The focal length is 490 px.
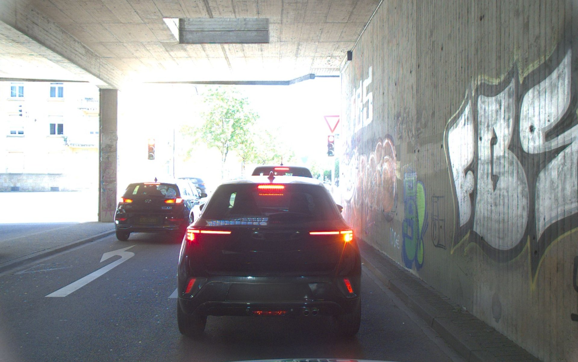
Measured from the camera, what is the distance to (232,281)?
4299 millimetres

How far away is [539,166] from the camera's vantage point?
4123mm

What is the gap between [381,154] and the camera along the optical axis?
394 inches

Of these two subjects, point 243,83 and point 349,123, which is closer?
point 349,123

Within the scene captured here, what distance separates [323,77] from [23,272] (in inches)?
456

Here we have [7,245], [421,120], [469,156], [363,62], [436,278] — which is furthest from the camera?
[363,62]

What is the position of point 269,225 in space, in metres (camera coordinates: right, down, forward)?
(-0.21, 0.40, 4.31)

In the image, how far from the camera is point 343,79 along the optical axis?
50.6 ft

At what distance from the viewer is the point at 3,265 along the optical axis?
25.7 ft

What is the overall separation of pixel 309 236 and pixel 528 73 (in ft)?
7.70

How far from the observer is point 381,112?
9997 mm

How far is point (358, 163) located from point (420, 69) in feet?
17.6

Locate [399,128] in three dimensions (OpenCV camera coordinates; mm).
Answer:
(1864, -845, 8616)

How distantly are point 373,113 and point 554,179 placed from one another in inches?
280

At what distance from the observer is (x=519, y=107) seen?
14.6 feet

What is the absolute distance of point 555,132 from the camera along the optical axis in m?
3.88

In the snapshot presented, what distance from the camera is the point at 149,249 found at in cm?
1046

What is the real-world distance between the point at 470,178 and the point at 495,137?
746 millimetres

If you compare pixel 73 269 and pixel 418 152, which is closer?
pixel 418 152

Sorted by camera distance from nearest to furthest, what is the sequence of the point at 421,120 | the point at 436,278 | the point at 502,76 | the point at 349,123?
the point at 502,76
the point at 436,278
the point at 421,120
the point at 349,123

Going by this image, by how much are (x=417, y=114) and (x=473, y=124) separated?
6.67ft

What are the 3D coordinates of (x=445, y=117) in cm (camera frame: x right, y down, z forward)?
(198, -76, 635)

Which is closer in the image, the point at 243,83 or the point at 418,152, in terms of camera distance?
the point at 418,152
